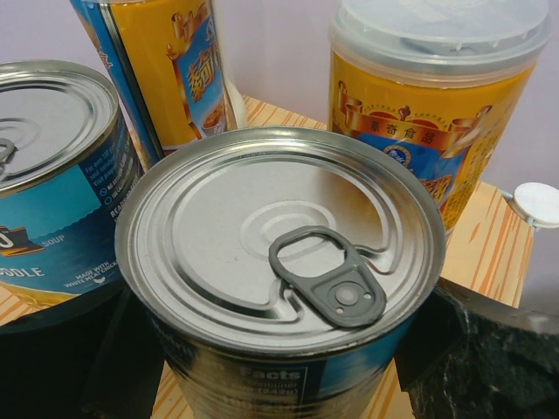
Q: Would the white cap at (534, 200) be cut away before the middle if you cropped the photo bit by bit from its right side?
[1] yes
[2] no
A: [1]
Q: If the white cap at (534, 200) slid sideways at a constant speed, which way, left or right, would get it out of the photo sooner?
[1] right
[2] left
A: [1]
